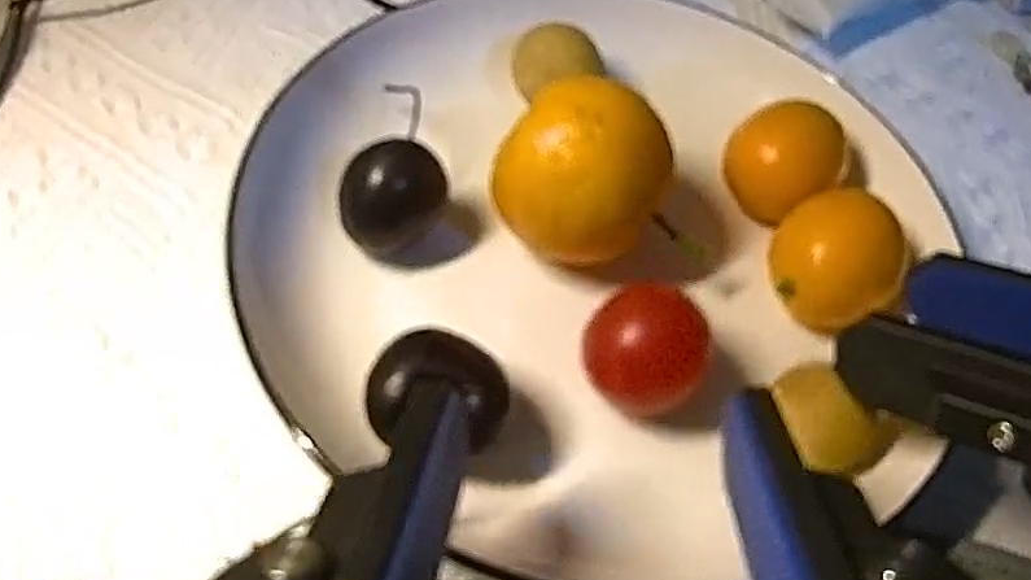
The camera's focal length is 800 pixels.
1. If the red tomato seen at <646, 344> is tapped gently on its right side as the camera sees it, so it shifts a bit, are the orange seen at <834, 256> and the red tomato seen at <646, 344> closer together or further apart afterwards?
Further apart.
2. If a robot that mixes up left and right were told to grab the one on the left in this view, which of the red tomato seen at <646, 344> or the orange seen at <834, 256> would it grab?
The orange.
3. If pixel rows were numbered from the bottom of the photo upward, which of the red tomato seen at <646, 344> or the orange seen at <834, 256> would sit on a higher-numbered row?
The orange.
